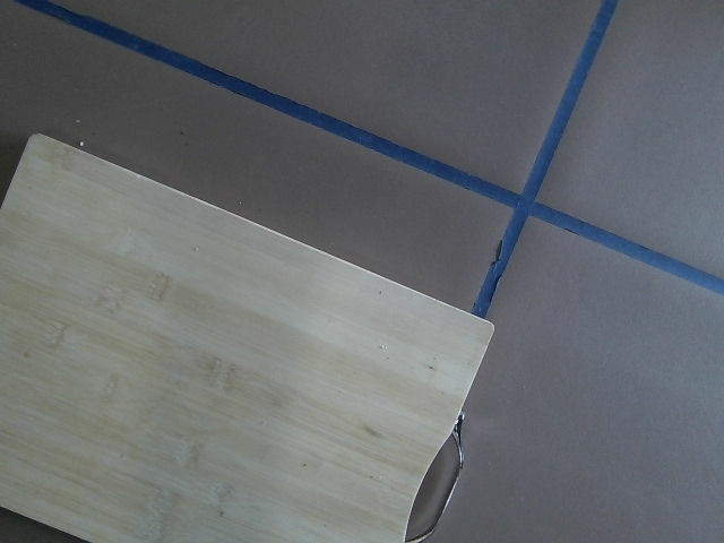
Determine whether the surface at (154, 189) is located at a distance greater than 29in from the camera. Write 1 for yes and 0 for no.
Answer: 0
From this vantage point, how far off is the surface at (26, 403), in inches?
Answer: Maybe 14in.
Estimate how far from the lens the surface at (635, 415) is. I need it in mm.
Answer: It's 378mm away.
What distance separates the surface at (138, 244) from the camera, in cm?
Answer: It's about 35cm away.
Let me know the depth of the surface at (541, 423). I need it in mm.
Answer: About 375mm.
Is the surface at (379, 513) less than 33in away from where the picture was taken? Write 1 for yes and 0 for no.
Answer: 1
